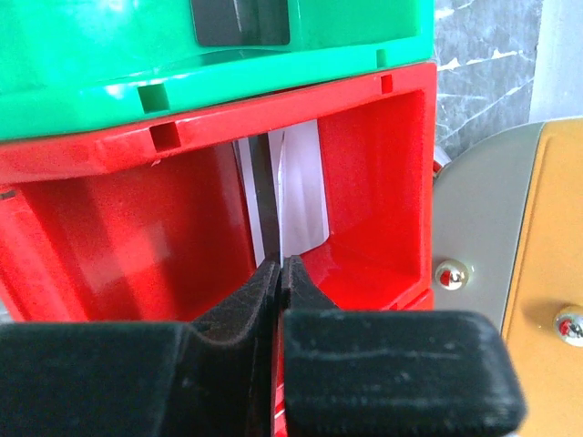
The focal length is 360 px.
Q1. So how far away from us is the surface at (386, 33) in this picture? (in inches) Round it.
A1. 6 in

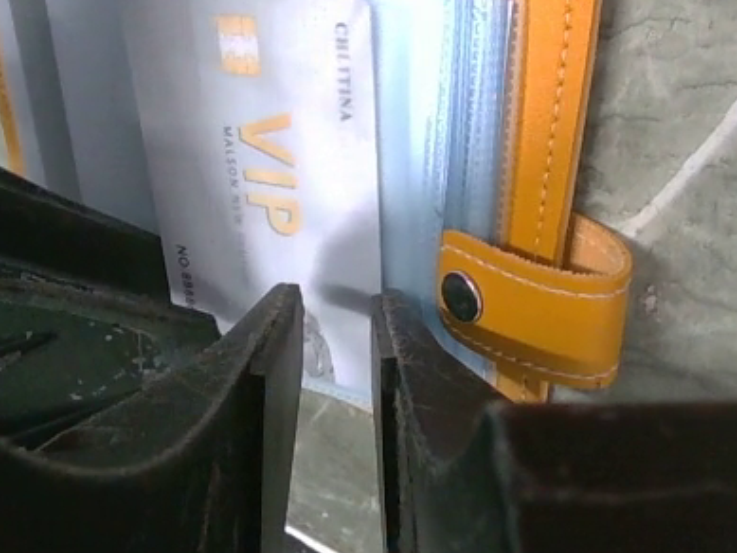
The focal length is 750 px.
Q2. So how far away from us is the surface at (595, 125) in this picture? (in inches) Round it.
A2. 5 in

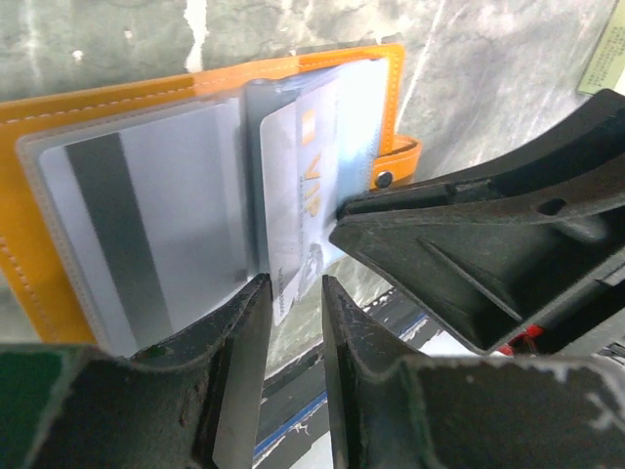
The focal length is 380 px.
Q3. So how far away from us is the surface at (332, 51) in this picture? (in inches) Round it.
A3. 6 in

